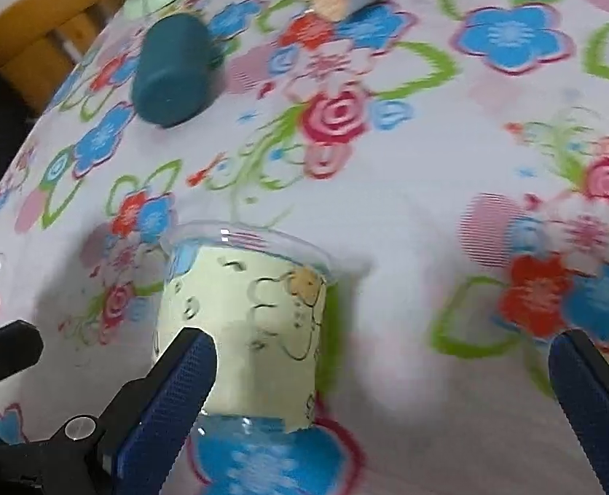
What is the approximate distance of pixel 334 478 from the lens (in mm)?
164

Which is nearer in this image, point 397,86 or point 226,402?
point 226,402

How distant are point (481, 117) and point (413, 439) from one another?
0.168 m

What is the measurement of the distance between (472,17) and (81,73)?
52.5 cm

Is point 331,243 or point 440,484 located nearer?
point 440,484

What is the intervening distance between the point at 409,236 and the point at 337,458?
0.105 metres

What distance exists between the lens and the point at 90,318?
0.273 metres

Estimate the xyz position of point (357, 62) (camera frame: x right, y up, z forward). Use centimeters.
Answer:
(3.4, 12.8, 29.2)

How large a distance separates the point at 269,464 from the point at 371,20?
0.309 meters

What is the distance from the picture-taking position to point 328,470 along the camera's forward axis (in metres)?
0.167

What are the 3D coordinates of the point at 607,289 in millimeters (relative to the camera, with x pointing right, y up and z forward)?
(121, -20, 151)

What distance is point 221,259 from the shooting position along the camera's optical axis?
161 mm

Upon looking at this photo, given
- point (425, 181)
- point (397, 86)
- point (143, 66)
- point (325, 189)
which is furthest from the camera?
point (143, 66)

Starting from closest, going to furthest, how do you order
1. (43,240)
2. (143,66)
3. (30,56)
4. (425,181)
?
1. (425,181)
2. (143,66)
3. (43,240)
4. (30,56)

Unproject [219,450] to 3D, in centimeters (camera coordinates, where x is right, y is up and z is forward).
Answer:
(-4.2, -9.3, 19.0)

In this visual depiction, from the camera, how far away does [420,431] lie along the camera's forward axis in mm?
160

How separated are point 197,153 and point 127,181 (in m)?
0.071

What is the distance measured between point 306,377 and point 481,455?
7.3 cm

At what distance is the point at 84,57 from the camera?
0.582 m

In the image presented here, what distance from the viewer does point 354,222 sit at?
8.78 inches

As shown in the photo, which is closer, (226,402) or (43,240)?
(226,402)

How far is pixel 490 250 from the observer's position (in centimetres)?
18.4

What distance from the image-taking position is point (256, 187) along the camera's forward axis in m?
0.265
